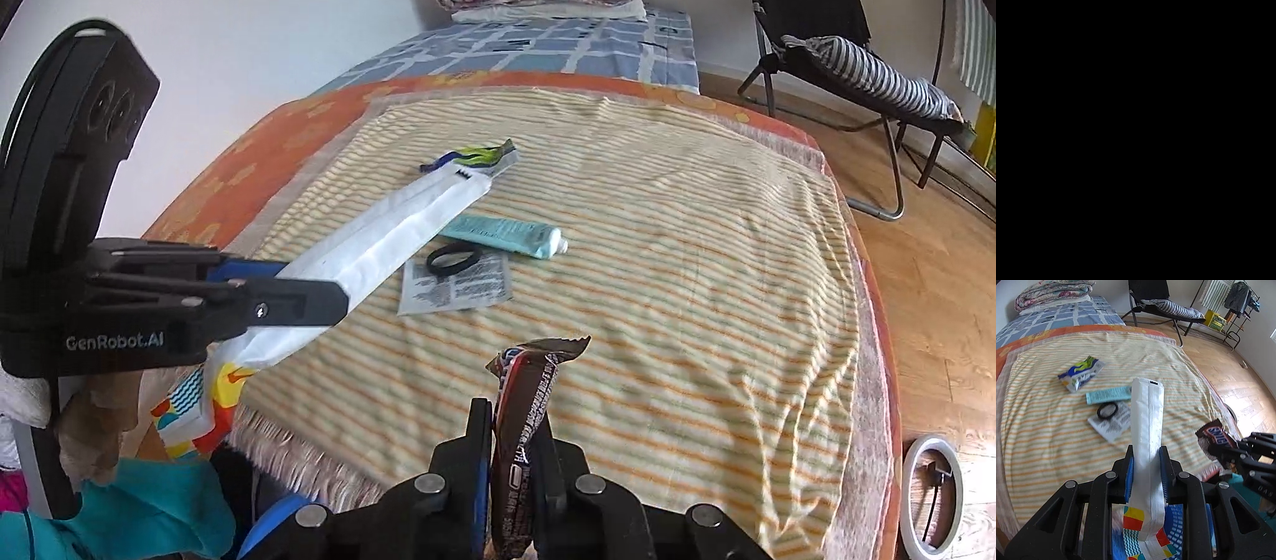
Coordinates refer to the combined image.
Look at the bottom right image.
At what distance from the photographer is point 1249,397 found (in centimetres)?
110.1

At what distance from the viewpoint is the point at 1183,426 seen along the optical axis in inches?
10.55

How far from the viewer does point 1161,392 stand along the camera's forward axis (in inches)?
5.88

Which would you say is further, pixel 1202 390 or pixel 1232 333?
pixel 1232 333

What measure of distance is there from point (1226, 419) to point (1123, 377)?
0.311 m

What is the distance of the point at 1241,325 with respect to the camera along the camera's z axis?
147.8 cm

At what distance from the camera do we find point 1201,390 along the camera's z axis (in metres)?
0.354

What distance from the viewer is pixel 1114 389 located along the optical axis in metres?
0.261

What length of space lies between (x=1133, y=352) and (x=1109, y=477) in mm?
370

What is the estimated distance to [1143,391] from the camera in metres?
0.143

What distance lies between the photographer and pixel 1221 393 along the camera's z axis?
944 mm

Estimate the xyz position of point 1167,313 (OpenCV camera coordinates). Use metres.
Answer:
(0.216, -0.785, 0.728)

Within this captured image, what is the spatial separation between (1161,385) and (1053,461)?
7.69 inches

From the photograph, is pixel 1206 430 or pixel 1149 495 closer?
pixel 1149 495

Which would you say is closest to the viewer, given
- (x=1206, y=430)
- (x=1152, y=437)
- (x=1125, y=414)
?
(x=1152, y=437)

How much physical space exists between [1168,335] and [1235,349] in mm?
1948

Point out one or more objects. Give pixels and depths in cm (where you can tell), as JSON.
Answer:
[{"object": "black ring", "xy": [1107, 410]}, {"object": "long white pouch", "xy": [1148, 418], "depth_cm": 12.4}, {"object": "printed leaflet", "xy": [1111, 424], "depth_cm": 22.7}, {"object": "blue-green wrapper", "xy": [1081, 374], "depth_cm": 24.6}, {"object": "clothes rack", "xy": [1235, 333], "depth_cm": 170.5}, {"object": "teal tube", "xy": [1109, 395], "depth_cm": 24.7}]

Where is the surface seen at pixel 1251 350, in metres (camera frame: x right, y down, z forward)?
(2.356, -1.445, 1.644)
